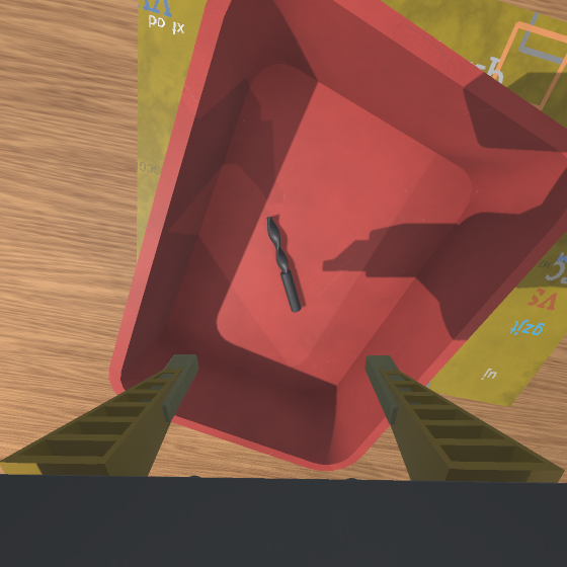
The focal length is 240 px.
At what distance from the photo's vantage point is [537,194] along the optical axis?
0.445ft

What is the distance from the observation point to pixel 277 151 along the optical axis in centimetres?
17.6

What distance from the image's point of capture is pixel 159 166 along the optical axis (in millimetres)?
183

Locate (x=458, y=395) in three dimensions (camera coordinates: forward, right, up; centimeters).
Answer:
(26.1, 19.2, -12.3)

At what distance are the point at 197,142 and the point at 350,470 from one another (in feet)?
1.283

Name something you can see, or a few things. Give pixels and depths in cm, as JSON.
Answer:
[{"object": "bin", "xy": [356, 209], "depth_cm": 18.9}]

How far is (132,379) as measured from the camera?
0.582ft

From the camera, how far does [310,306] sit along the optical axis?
0.725 ft

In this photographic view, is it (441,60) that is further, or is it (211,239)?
(211,239)

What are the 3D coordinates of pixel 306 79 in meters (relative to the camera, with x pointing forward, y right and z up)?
(0.160, 0.015, 0.138)

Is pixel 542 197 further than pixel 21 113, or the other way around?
pixel 21 113

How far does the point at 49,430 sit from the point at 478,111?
1.628 feet

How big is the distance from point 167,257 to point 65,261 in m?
0.134

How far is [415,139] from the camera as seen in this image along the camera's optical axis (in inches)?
6.69

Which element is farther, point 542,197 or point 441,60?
point 542,197

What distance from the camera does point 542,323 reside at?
0.227 meters

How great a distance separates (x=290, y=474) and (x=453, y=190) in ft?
1.217

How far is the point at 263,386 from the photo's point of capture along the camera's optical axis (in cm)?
24.2
